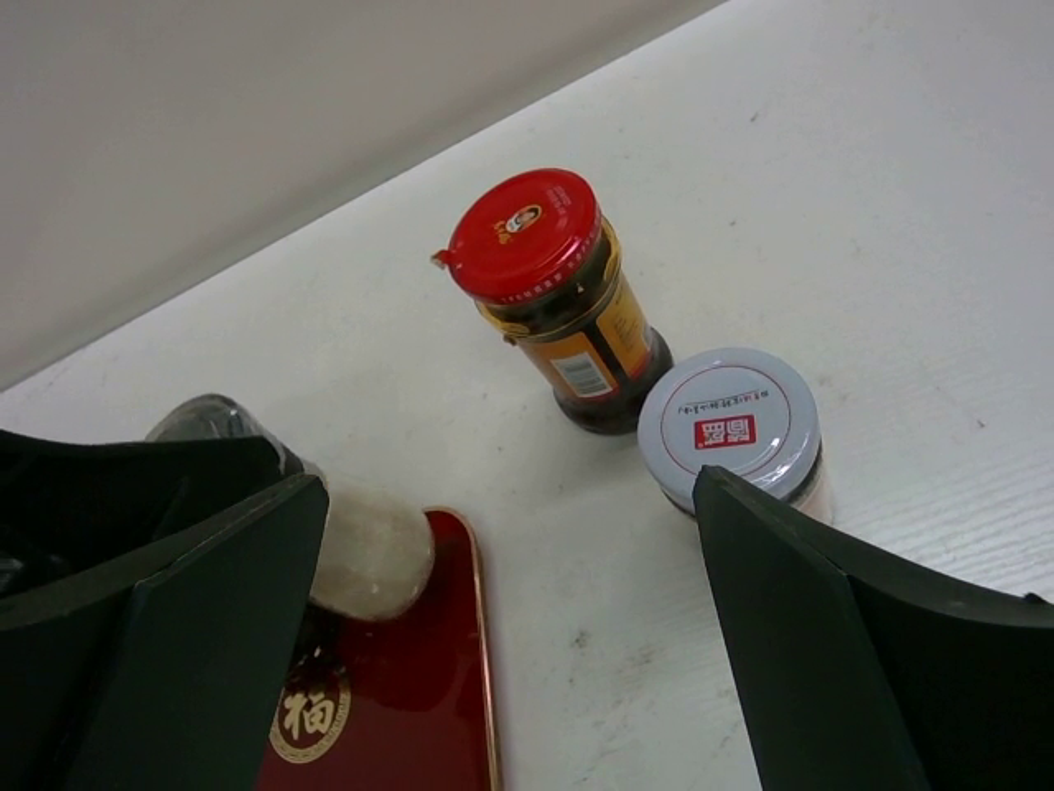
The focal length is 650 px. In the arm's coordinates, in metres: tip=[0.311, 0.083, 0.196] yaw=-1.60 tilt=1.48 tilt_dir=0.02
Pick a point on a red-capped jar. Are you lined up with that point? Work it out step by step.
Red-capped jar: at (536, 254)
Spot straight below the gripper: (700, 651)
Error right in the image ≈ -0.010 m
Error up in the image ≈ 0.117 m
Image right, in the arm's axes = (cos(yaw), sin(yaw)) = (cos(-1.60), sin(-1.60)) = (-0.029, -1.000)
Image up, in the arm's axes = (-sin(yaw), cos(yaw)) = (1.000, -0.029)
Move = error right × image right + error up × image up = -0.010 × (-0.029, -1.000) + 0.117 × (1.000, -0.029) = (0.117, 0.007) m
Target = tip + move = (0.311, 0.083) + (0.117, 0.007) = (0.428, 0.090) m
Length of the move = √(0.117² + 0.007²) = 0.117 m
Lined up (within 0.02 m)? 0.117 ≥ 0.02, so no
